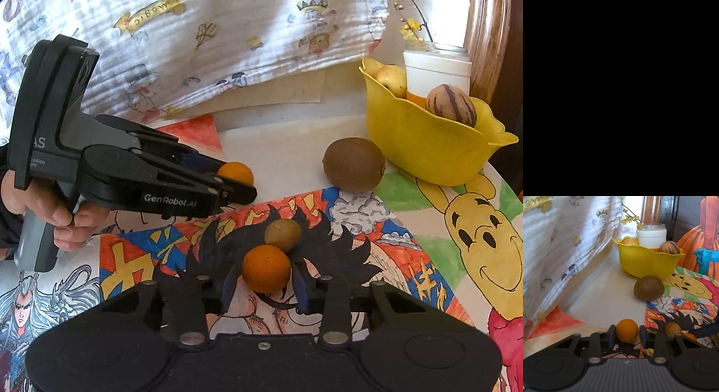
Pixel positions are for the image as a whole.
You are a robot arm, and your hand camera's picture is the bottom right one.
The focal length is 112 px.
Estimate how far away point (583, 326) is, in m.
0.166
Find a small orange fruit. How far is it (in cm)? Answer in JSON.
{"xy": [627, 332], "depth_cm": 13.8}
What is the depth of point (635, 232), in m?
0.392
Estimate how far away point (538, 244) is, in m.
0.065
